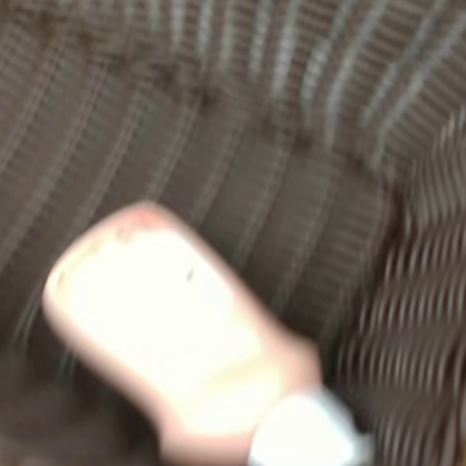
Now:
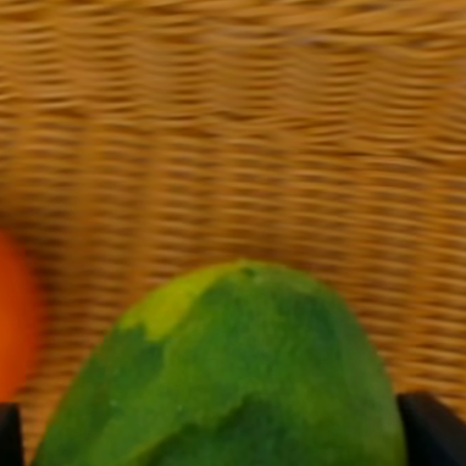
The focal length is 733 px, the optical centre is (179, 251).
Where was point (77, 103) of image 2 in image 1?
out of view
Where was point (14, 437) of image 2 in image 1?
on the gripper
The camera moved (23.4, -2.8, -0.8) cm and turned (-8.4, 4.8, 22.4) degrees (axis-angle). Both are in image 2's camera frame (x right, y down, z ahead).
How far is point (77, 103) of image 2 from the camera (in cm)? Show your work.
In image 1: out of view, so can't triangulate
Depth ~ 26.2 cm
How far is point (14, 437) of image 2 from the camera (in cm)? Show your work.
In image 1: it moves with the camera, so can't triangulate
Depth ~ 11.1 cm
